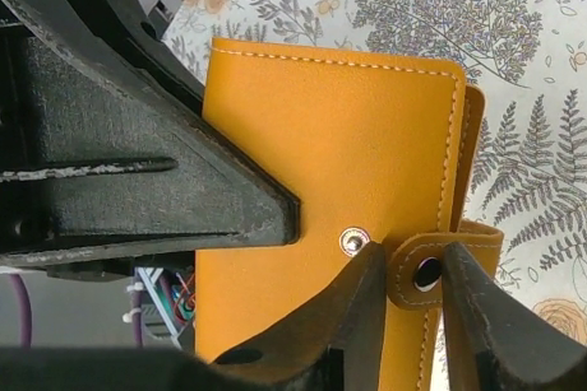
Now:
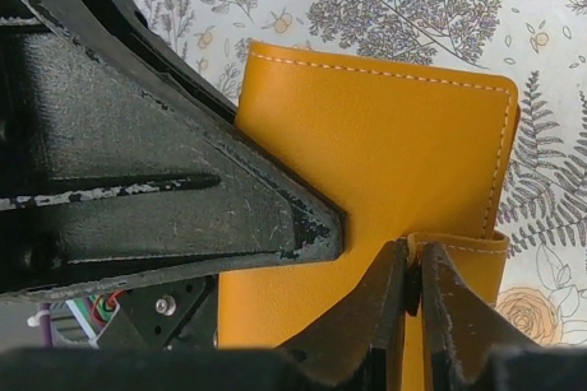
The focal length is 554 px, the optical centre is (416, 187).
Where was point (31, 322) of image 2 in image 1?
[125, 319]
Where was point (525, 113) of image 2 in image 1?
[563, 129]
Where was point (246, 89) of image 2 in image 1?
moved
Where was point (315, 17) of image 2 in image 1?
[373, 44]
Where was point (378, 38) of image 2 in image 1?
hidden
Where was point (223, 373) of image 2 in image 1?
on the gripper
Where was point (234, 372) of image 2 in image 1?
on the gripper
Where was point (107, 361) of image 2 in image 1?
on the gripper
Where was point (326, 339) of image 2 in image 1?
on the gripper
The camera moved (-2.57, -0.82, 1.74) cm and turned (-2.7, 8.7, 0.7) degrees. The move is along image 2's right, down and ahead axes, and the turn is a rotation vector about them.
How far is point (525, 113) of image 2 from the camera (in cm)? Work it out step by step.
Match in image 1: (563, 129)
Lens distortion: small
Corrected for the turn = (563, 129) rotated by (2.7, -8.7, -0.7) degrees = (476, 103)
Shift in x = 476 - 525 = -49 px
Pixels from centre = 476 - 416 = 60 px
Depth = (focal length · move right - pixels from centre · move ahead) / shift = (554 · (-2.57) - 60 · 1.74) / (-49) = (-1423.78 - 104.4) / (-49) = -1528.18 / (-49) = 31.2 cm
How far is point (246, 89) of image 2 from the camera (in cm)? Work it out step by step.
Match in image 1: it moved, so can't triangulate
Depth ≈ 13.9 cm
